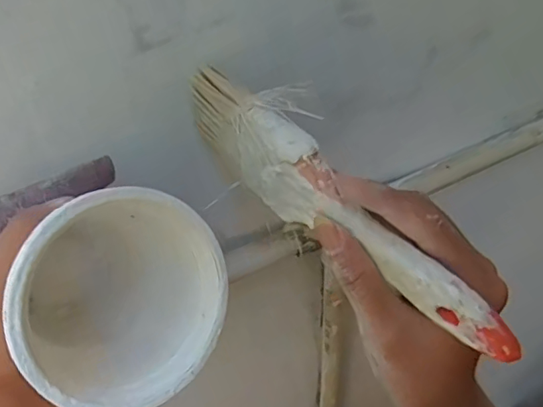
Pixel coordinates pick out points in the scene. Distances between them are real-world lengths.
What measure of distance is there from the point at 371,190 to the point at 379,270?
0.04 metres

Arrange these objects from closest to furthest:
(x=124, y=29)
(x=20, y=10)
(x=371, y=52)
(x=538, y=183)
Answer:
(x=20, y=10), (x=124, y=29), (x=371, y=52), (x=538, y=183)

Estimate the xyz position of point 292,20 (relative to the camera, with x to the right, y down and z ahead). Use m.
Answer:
(0.012, -0.110, 0.308)

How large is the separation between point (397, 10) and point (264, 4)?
0.347ft

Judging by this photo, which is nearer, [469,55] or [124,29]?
[124,29]

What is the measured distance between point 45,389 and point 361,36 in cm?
28.0

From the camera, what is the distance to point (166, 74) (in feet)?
0.96

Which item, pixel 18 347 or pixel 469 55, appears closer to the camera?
pixel 18 347

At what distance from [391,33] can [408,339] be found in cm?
21.3

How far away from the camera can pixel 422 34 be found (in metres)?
0.37

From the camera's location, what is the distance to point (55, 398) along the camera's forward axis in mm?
184

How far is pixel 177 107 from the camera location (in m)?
0.31

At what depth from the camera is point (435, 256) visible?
237 mm

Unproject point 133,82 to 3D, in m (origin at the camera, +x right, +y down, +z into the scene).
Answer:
(-0.078, -0.069, 0.287)

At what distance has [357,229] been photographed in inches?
9.83

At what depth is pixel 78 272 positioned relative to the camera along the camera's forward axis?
30.2 cm

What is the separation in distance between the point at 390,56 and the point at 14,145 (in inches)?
9.98

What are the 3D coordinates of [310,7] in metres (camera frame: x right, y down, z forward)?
(0.023, -0.118, 0.309)

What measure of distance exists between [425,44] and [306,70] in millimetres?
110

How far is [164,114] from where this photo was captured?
306 millimetres

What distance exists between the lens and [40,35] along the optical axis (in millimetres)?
250

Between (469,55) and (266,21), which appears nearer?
(266,21)

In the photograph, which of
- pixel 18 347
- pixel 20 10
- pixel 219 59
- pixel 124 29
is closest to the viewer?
pixel 18 347
